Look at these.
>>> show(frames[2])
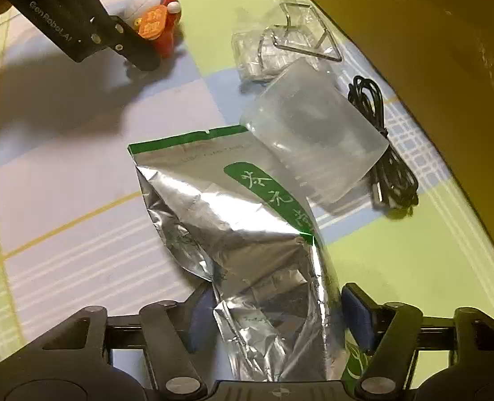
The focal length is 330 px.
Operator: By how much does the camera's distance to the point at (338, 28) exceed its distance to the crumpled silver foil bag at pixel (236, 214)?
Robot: 13.7 centimetres.
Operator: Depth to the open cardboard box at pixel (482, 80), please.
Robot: 14.8 centimetres.
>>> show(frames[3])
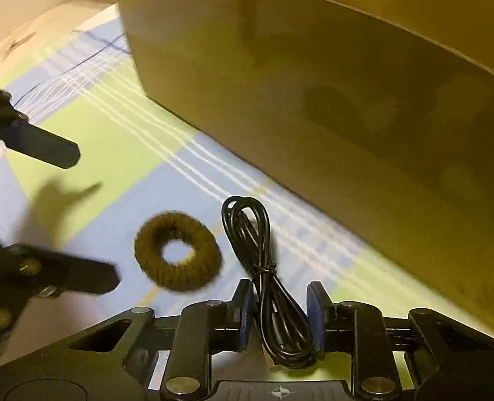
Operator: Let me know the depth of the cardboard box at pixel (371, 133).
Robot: 12.6 centimetres.
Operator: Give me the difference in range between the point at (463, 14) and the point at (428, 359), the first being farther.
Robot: 14.7 centimetres.
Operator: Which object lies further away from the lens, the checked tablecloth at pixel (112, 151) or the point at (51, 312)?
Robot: The checked tablecloth at pixel (112, 151).
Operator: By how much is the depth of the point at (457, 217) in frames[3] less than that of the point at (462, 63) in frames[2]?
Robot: 4.0 centimetres.
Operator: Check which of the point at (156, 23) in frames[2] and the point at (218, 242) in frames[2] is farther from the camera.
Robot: The point at (156, 23) in frames[2].
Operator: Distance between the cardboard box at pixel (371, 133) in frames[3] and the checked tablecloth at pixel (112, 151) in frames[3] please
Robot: 19.1 centimetres.
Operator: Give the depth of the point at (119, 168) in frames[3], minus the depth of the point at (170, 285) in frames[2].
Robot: 5.7 centimetres.
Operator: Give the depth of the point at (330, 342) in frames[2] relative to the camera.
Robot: 11.3 centimetres.
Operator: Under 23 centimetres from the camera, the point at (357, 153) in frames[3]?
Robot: Yes.
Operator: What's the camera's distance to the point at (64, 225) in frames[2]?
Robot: 18.1 centimetres.
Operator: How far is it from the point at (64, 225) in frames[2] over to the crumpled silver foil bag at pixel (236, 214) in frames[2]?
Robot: 12.1 centimetres.
